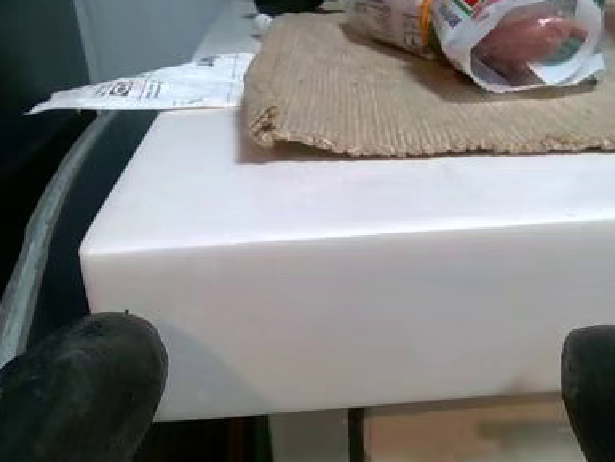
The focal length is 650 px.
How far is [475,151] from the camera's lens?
142 mm

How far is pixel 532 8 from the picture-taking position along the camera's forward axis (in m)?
0.169

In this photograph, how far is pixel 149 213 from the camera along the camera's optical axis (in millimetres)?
121

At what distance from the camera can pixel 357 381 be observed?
0.402 ft

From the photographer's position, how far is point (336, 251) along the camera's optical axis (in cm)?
11.1

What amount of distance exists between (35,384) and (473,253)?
0.074 meters

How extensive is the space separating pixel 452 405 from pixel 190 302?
0.064 m

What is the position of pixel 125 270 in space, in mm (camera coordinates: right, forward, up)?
(-30, 107, -7)

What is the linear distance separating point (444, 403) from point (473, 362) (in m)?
0.020

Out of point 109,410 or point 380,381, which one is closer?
point 109,410

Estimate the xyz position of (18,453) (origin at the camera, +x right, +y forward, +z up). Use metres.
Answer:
(-0.028, 0.061, -0.022)

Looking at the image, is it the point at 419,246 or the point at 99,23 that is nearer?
the point at 419,246

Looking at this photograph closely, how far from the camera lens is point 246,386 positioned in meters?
0.120

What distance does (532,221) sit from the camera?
0.112 meters

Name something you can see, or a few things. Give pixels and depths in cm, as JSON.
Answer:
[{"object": "packet", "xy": [494, 21], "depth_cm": 17.2}]

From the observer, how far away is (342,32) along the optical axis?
0.273 meters

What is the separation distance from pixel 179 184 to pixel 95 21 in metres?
0.553

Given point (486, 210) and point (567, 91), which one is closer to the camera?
point (486, 210)
